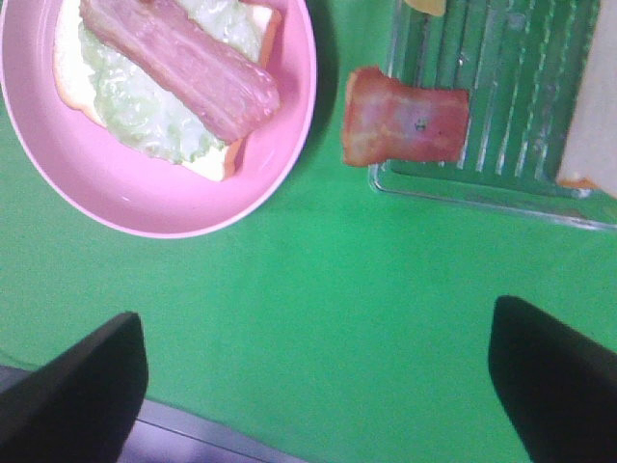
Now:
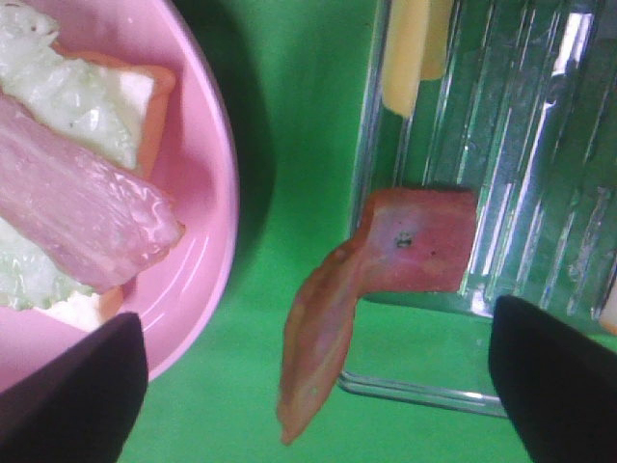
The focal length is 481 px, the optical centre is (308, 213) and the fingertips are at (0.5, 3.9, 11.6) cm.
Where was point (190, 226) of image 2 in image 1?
[281, 120]
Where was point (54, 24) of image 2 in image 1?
out of view
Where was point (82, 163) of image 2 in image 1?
[228, 57]
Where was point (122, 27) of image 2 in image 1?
out of view
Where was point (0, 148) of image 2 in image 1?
[183, 51]
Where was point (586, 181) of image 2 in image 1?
[542, 79]
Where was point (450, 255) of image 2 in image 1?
[451, 133]
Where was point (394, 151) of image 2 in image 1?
[414, 64]
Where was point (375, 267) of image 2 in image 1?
[401, 141]
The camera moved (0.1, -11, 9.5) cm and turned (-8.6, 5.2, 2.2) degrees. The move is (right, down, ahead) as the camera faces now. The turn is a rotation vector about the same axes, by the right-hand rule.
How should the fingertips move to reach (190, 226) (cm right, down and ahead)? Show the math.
Same point in image 1: (281, 120)
Lens distortion: small
With the camera's turn undone = (281, 120) rotated by (8.6, -5.2, -2.2) degrees = (230, 43)
Shift in y = 43 - 226 = -183 px
Pixels from centre = 43 - 213 = -170 px
Depth = (focal length * move down - pixels from centre * move ahead) / shift = (481 * (-11) - (-170) * 9.5) / (-183) = (-5291 - (-1615)) / (-183) = -3676 / (-183) = 20.1 cm
Right of the camera = (x - centre x) * depth / focal length = (190 - 308) * 20.1 / 481 = -4.9 cm
Down from the camera = (y - centre y) * depth / focal length = (226 - 213) * 20.1 / 481 = 0.5 cm
Offset = (right, down, depth) - fingertips = (-4.9, 0.5, 20.1) - (0.5, 3.9, 11.6) = (-5.4, -3.4, 8.5) cm
Is that point where the fingertips would close? no
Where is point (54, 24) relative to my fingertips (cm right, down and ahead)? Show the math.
Same point in image 1: out of view, so can't triangulate
Depth: about 15.5 cm
Right of the camera = (x - centre x) * depth / focal length = (54 - 308) * 15.5 / 481 = -8.2 cm
Down from the camera = (y - centre y) * depth / focal length = (24 - 213) * 15.5 / 481 = -6.1 cm
Offset = (right, down, depth) - fingertips = (-8.2, -6.1, 15.5) - (0.5, 3.9, 11.6) = (-8.7, -10.0, 3.9) cm
Is that point where the fingertips would close? no
